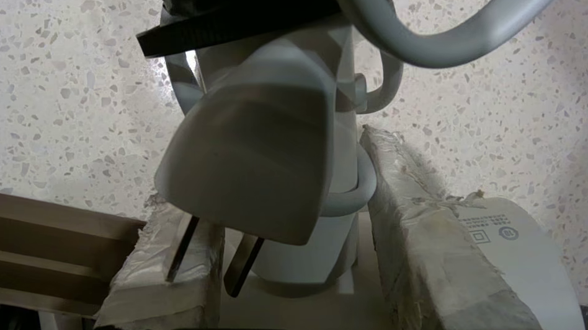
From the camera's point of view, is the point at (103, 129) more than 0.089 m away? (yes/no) yes
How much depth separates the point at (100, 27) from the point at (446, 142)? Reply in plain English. 0.048 m farther.
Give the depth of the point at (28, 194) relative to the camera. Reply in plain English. 0.190 m or so.
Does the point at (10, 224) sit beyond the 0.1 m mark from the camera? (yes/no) yes
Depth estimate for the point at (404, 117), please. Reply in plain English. Depth: 0.217 m.
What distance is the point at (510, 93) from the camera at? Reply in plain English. It's roughly 0.231 m from the lens.
